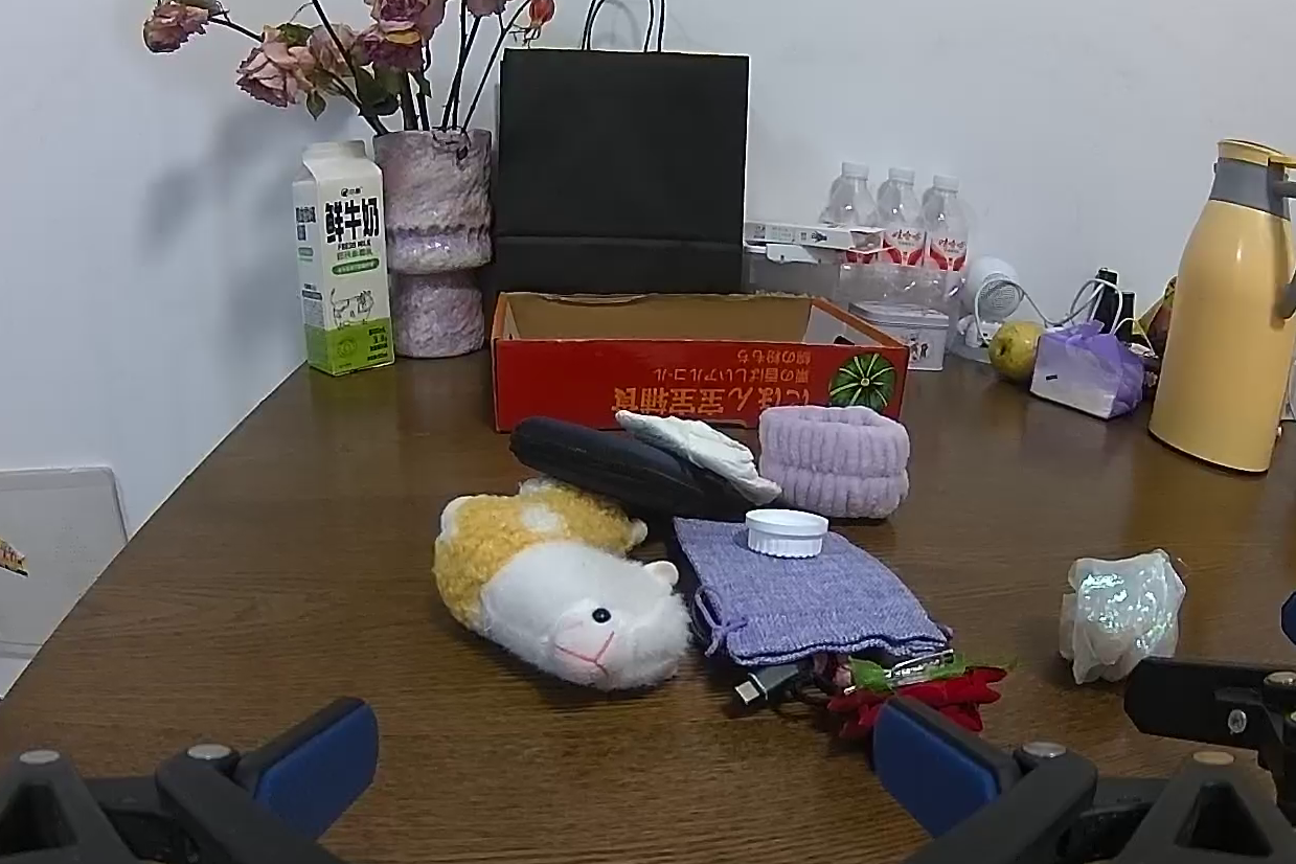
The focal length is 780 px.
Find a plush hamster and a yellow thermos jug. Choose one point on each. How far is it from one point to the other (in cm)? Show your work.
Plush hamster: pixel (535, 572), depth: about 29.8 cm
Yellow thermos jug: pixel (1232, 336), depth: about 53.8 cm
Gap across the image: about 61.2 cm
Depth gap = 53.8 - 29.8 = 24.0 cm
Distance = sqrt(gap across the image^2 + depth gap^2) = sqrt(61.2^2 + 24.0^2) = 65.7 cm
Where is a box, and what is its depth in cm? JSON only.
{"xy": [721, 360], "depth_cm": 57.1}
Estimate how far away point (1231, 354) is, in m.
0.54
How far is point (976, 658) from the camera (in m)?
0.33
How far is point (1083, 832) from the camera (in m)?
0.08
